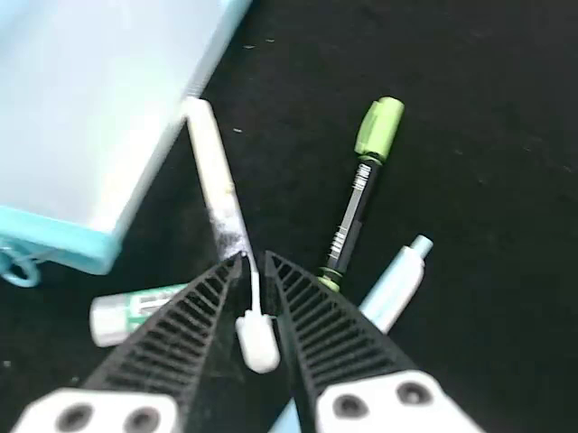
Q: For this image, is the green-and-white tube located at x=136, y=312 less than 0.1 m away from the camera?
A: No
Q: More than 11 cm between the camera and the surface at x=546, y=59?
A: Yes
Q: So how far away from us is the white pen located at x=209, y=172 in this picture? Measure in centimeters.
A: ~19.3 cm
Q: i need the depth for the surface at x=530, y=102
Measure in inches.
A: ~9.7 in
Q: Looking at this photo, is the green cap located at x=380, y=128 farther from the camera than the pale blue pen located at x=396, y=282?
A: Yes
